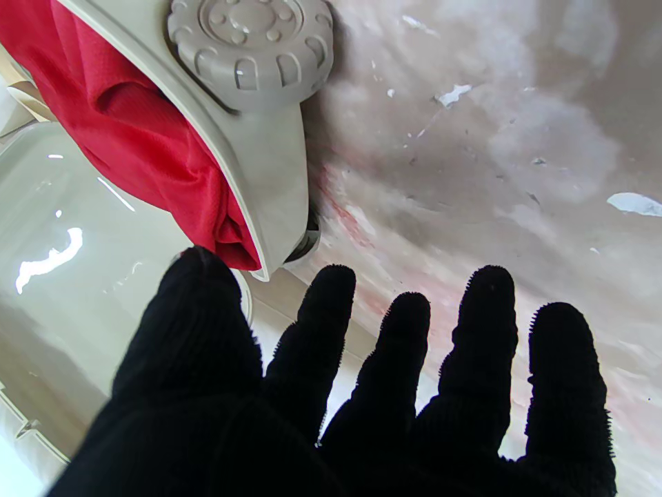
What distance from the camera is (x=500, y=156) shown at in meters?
0.140

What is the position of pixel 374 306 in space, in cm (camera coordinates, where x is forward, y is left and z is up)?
(34.2, -3.9, -5.3)

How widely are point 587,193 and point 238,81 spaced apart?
0.123 m

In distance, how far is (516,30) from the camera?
0.350ft

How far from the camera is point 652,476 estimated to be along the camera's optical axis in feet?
0.781

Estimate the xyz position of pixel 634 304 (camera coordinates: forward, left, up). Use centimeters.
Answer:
(15.0, -12.0, -2.2)

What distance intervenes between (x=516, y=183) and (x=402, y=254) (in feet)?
0.331

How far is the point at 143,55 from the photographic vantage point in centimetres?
11.7

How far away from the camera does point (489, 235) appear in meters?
0.175

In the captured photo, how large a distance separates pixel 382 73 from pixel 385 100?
0.012 m

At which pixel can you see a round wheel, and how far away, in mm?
(252, 47), 127 mm

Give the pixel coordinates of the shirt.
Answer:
[127, 132]

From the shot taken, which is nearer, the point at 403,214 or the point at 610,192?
the point at 610,192

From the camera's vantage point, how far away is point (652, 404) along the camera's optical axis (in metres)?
0.185

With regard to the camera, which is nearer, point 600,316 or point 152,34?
point 152,34

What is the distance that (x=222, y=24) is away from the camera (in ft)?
0.419

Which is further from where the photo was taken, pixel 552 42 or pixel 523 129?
pixel 523 129

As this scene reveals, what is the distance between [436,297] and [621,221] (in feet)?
0.437

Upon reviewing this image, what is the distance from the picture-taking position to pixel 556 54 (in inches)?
4.13
